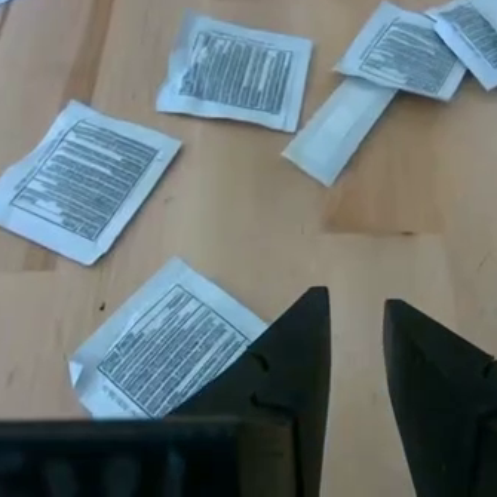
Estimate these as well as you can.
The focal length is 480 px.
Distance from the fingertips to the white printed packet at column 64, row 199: 11.5 cm.
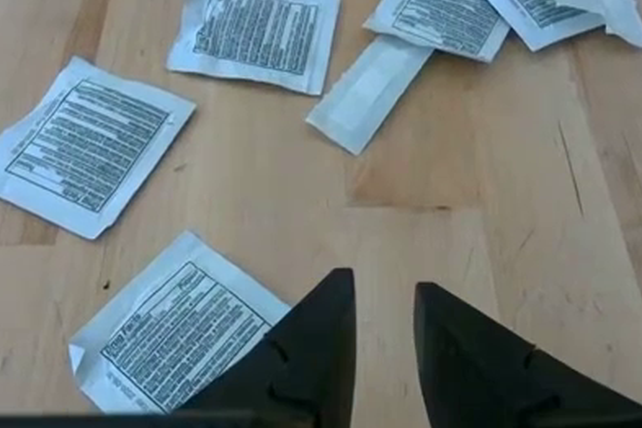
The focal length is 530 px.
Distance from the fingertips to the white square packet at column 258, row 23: 12.9 cm.
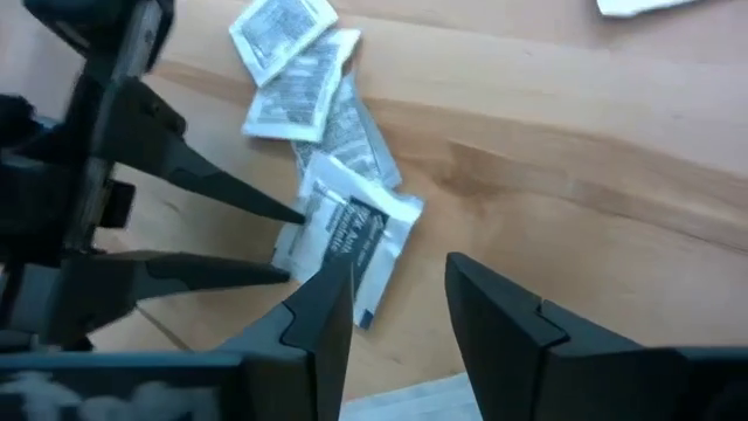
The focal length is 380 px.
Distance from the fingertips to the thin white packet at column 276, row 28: 14.7 cm.
